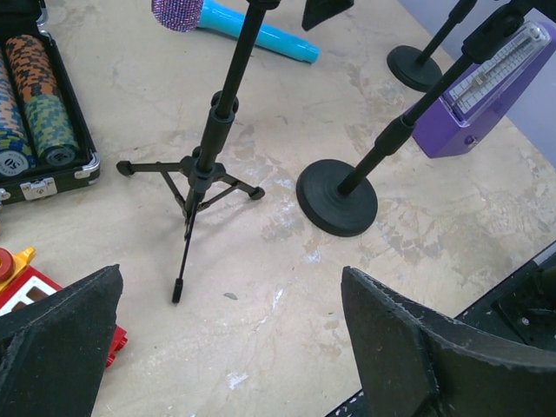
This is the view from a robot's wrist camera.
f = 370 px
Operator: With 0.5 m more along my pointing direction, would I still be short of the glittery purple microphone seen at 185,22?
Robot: nope
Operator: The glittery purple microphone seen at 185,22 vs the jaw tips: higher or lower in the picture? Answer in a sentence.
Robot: The glittery purple microphone seen at 185,22 is higher in the picture.
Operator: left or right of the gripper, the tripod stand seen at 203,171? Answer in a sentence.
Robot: Pretty sure it's left.
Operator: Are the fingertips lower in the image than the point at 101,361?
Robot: Nope.
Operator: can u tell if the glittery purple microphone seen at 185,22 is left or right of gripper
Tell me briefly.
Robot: Left for the glittery purple microphone seen at 185,22.
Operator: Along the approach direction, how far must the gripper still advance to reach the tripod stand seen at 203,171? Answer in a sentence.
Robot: The tripod stand seen at 203,171 is 0.163 m ahead.
